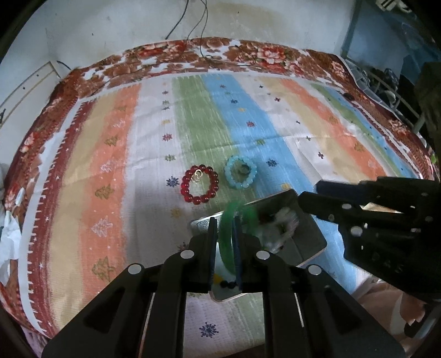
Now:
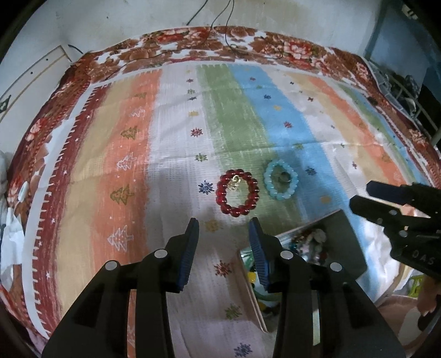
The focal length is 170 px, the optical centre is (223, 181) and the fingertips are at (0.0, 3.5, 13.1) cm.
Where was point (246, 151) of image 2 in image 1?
[209, 150]
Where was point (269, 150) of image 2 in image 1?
[231, 147]
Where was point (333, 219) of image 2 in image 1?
[287, 200]
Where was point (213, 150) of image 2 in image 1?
[181, 150]
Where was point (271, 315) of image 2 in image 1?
[227, 289]
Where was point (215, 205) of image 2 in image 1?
[179, 195]
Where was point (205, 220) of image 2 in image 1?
[171, 208]
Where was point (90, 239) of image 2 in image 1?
[78, 230]
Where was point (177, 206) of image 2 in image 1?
[148, 198]
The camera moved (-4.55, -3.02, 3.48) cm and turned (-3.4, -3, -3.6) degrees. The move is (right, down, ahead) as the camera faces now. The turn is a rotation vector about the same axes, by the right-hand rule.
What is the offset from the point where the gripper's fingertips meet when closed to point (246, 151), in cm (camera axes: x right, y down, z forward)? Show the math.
In image 1: (209, 150)
Lens distortion: small
Without the rotation = (209, 150) rotated by (3.4, 3, 3.6) degrees = (220, 139)
Shift in x = 220 - 246 = -26 px
Pixels from centre = 220 - 223 = -3 px
Depth = (focal length * move right - pixels from centre * move ahead) / shift = (170 * (-4.55) - (-3) * 3.48) / (-26) = (-773.5 - (-10.44)) / (-26) = -763.06 / (-26) = 29.3 cm
Right of the camera ≈ 4.1 cm
Down from the camera ≈ -5.3 cm
Offset = (right, down, depth) - fingertips = (4.1, -5.3, 29.3) - (0.0, 3.5, 13.1) = (4.1, -8.8, 16.2) cm
Between the fingers? no
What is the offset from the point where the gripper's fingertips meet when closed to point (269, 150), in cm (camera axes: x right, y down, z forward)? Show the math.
In image 1: (231, 147)
Lens distortion: too large to triangulate
Estimated depth ≈ 29.5 cm
Right of the camera ≈ 8.3 cm
Down from the camera ≈ -5.7 cm
Offset = (right, down, depth) - fingertips = (8.3, -5.7, 29.5) - (0.0, 3.5, 13.1) = (8.3, -9.2, 16.4) cm
Between the fingers? no
